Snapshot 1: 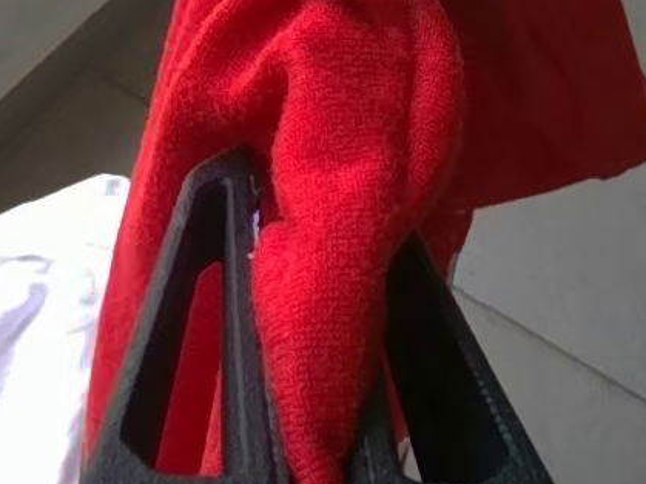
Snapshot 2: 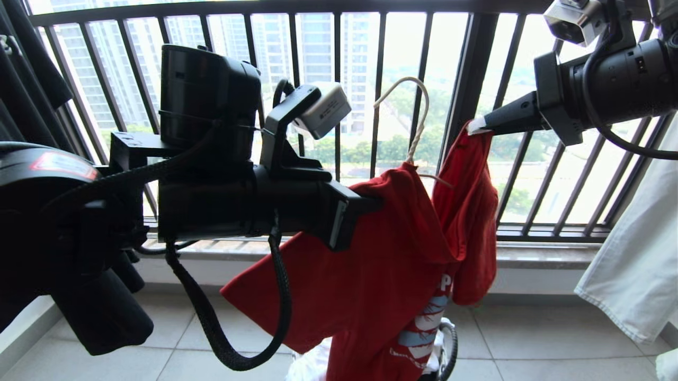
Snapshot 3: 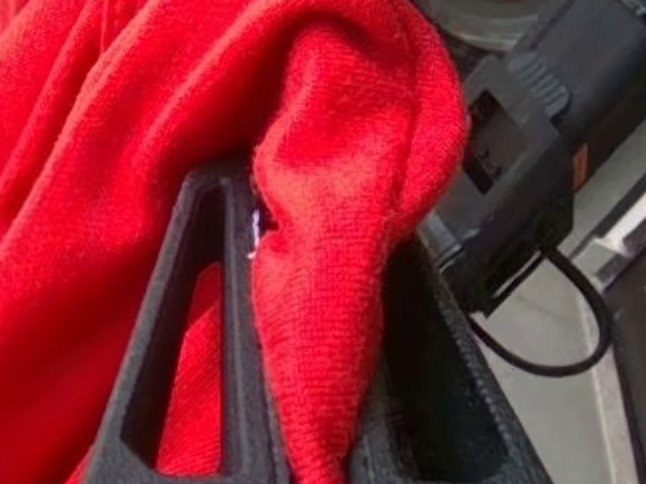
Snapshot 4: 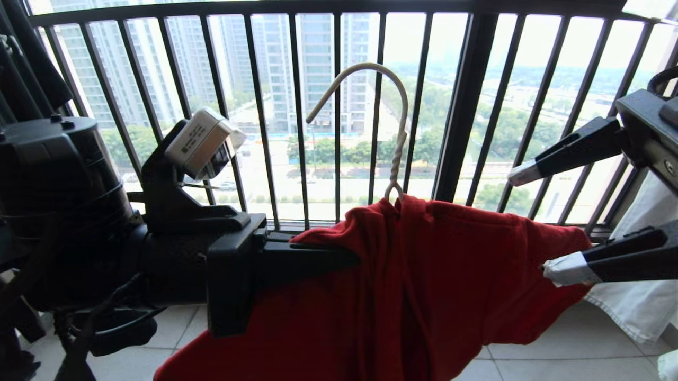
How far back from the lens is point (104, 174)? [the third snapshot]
The camera is 14.4 cm from point (104, 174).
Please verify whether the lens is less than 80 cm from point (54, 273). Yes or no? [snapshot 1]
yes
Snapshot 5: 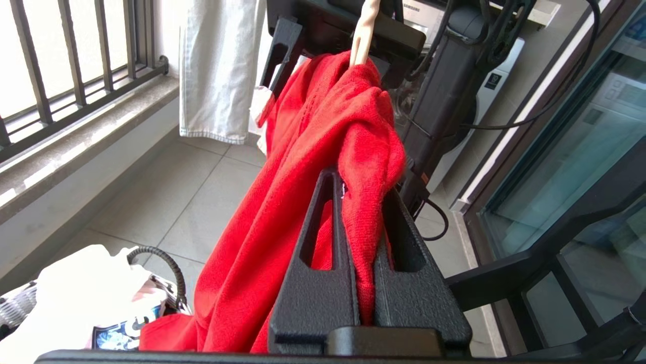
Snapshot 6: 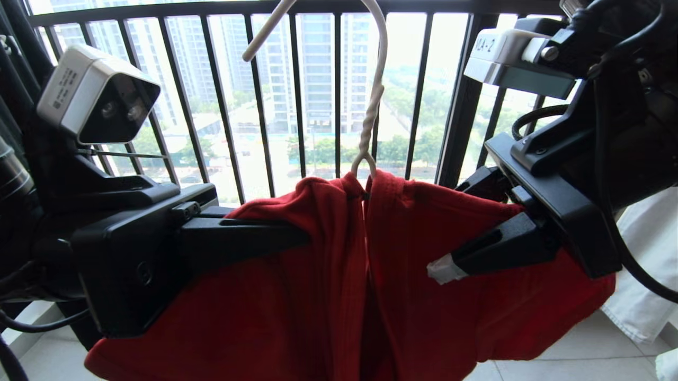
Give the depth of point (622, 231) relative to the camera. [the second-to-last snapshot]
119.3 cm, roughly.
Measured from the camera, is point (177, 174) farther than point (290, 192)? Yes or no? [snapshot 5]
yes
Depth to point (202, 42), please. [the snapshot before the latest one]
Close to 90.2 cm.
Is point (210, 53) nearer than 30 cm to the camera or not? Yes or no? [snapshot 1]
yes
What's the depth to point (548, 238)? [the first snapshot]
109.8 cm or so.
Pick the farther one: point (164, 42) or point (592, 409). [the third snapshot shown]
Point (592, 409) is the farther one.
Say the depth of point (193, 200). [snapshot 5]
It's roughly 134.0 cm from the lens.
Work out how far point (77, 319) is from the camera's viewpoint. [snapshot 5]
Roughly 53.7 cm from the viewpoint.
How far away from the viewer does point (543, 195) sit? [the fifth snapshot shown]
About 148.1 cm from the camera.
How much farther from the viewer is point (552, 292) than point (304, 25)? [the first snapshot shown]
93.7 cm.
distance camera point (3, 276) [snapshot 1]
Maybe 62.9 cm.
